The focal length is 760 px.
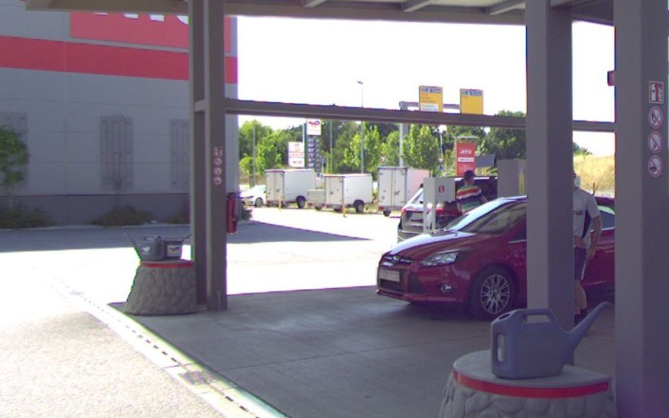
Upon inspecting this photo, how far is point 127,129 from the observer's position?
29.1m

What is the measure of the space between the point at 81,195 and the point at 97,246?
8.43m

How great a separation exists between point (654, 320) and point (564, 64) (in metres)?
5.44

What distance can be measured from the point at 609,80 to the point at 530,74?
11.0 metres

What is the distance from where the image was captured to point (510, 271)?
862 cm

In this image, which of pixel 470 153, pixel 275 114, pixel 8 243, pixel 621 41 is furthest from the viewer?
pixel 470 153

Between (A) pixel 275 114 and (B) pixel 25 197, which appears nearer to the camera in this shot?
(A) pixel 275 114

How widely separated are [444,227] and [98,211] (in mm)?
20778

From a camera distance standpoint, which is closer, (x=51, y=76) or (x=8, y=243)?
(x=8, y=243)

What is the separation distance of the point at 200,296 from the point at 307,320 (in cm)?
204

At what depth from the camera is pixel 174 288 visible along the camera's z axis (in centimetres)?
961

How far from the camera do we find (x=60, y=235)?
24.7m

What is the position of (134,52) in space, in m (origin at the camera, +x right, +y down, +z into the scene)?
(-6.96, -5.42, 29.11)

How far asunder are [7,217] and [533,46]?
25647 millimetres

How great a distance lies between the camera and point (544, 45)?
4057 millimetres

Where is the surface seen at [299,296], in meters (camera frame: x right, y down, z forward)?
(-0.44, 1.17, 10.91)

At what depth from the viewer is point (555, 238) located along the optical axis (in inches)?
160

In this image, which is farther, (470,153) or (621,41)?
(470,153)

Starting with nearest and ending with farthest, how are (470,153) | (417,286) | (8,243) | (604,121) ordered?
(417,286)
(604,121)
(8,243)
(470,153)

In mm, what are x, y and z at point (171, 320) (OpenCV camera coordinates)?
(-1780, 1213, 9182)

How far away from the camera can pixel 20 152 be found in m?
27.5

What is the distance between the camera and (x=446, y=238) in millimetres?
9097

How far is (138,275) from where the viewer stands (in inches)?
386
